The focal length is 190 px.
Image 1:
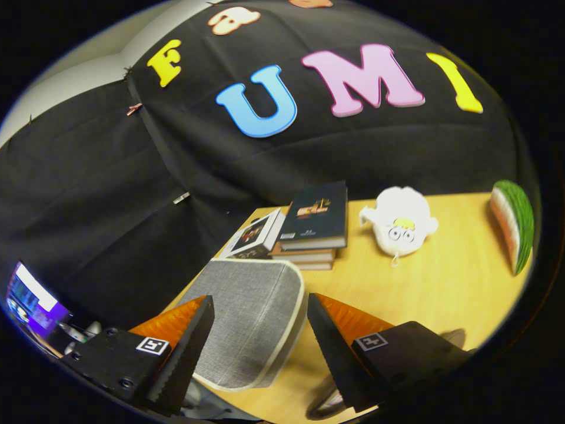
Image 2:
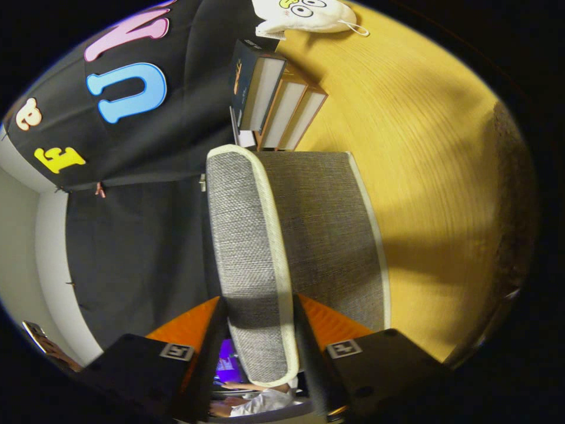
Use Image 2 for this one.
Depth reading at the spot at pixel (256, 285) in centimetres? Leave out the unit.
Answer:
11.9
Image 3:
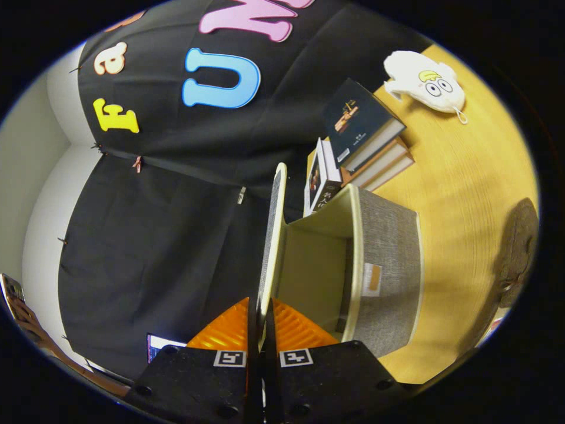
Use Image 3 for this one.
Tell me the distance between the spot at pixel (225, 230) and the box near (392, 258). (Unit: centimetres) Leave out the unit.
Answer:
88.5
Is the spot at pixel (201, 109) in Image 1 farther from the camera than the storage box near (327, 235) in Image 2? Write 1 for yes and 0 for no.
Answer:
1
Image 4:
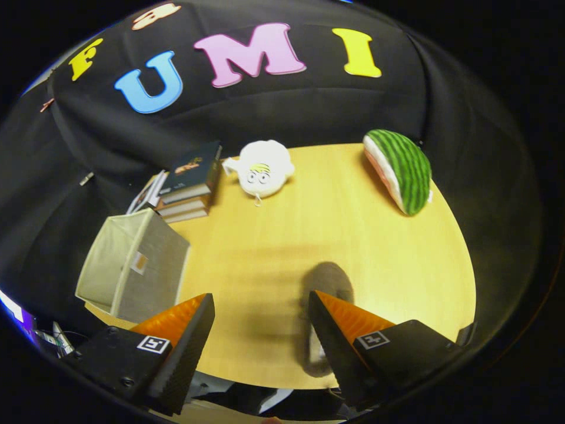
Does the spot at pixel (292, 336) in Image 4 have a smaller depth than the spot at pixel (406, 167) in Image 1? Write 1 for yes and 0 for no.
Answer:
1
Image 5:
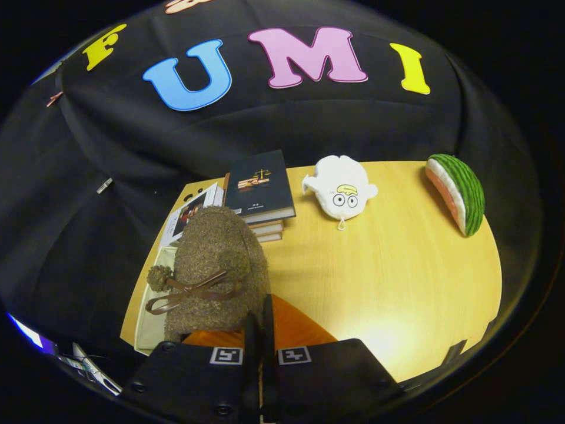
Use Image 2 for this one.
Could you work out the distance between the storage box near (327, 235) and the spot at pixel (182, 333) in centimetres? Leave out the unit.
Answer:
15.2
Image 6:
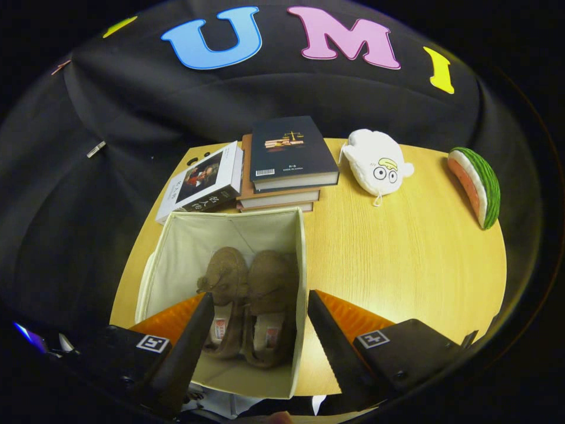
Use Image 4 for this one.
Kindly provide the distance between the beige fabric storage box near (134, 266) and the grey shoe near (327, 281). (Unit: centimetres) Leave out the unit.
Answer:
32.7
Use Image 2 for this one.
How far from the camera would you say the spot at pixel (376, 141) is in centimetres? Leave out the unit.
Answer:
19.0
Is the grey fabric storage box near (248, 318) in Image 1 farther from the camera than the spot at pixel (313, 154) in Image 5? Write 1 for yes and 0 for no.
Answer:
0
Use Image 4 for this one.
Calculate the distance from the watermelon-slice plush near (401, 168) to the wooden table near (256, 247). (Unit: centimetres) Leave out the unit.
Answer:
38.7
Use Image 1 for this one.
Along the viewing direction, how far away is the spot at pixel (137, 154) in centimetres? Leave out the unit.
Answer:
79.3
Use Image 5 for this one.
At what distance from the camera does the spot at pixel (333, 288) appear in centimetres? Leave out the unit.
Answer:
36.9
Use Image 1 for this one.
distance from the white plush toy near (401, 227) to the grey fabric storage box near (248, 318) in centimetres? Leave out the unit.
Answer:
36.5
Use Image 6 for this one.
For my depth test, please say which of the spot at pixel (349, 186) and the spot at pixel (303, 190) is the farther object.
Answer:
spot at pixel (349, 186)
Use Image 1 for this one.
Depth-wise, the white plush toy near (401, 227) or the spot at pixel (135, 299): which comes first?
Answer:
white plush toy near (401, 227)
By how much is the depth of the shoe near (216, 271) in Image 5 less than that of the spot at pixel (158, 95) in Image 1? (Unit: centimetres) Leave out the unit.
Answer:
59.9
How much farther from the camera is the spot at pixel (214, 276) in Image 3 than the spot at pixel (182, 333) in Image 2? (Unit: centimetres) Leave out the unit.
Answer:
78.7
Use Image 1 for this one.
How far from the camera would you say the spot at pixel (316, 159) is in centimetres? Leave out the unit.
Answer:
73.4
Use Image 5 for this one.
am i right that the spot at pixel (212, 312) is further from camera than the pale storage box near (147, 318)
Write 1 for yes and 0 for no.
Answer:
0
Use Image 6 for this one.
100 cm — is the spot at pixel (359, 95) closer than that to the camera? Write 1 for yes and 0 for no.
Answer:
1
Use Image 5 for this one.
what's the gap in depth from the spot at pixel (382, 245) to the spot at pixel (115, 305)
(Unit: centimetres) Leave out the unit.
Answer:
13.8
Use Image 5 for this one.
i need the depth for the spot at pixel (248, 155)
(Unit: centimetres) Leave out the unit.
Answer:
75.5
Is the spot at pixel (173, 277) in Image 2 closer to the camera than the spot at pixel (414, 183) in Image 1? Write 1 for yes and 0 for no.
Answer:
0
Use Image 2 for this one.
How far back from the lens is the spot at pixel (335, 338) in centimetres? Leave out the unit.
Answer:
7.2
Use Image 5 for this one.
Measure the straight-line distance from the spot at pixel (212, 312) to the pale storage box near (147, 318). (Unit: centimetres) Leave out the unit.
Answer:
30.4
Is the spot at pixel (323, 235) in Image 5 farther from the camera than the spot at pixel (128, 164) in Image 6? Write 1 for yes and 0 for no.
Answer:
0
